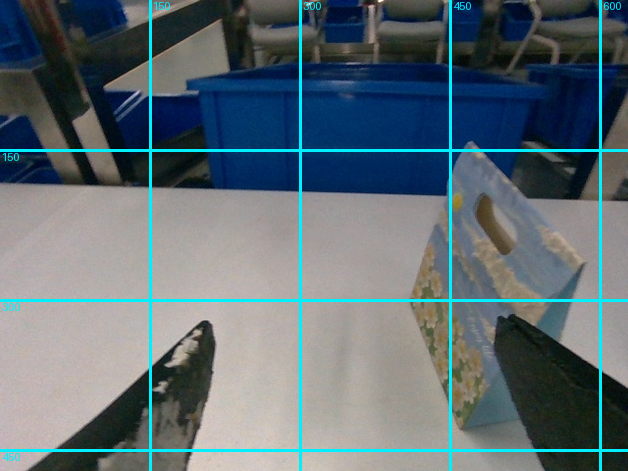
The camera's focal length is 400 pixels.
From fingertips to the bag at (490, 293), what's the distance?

16.1 cm.

